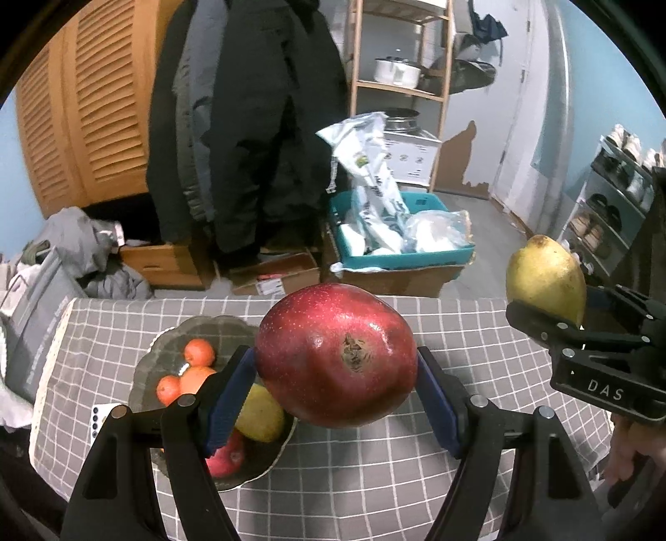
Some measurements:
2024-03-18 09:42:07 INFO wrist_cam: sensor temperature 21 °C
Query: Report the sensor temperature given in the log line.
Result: 21 °C
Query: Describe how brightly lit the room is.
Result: Fairly bright and evenly lit
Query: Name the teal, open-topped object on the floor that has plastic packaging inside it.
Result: It is a teal plastic bin.
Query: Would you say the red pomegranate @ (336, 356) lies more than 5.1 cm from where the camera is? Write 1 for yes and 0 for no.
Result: 1
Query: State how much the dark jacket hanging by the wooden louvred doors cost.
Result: Can't tell its price from a photo
